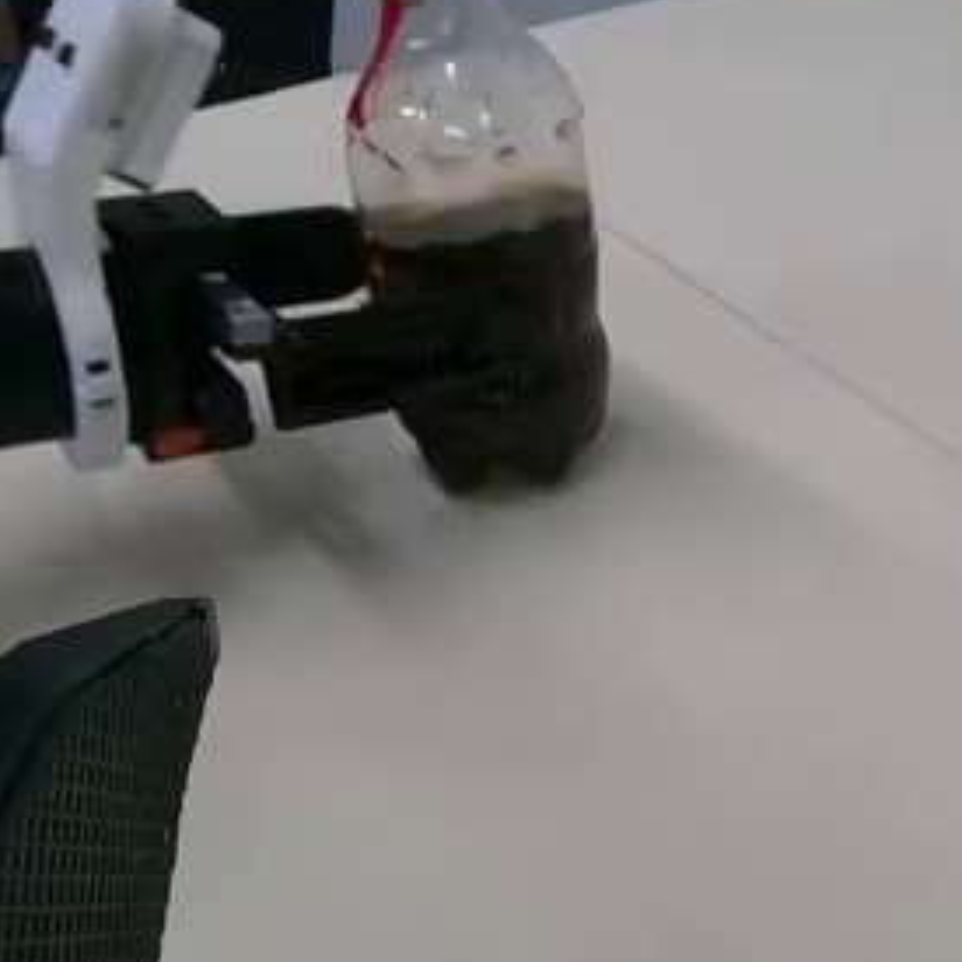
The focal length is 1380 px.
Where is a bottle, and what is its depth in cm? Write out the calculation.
Position in the image: (467, 152)
Edges: (357, 208), (586, 179)
Apparent span = √((586 - 357)² + (208 - 179)²) = 231 px
True span ≈ 5.9 cm
Distance from the camera = focal length × true span / apparent span = 1380 × 5.9 / 231 = 35.2 cm
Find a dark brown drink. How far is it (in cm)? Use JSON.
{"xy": [522, 404], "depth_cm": 36.8}
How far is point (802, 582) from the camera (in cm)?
35.6
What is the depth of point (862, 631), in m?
0.339
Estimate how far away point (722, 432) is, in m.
0.415
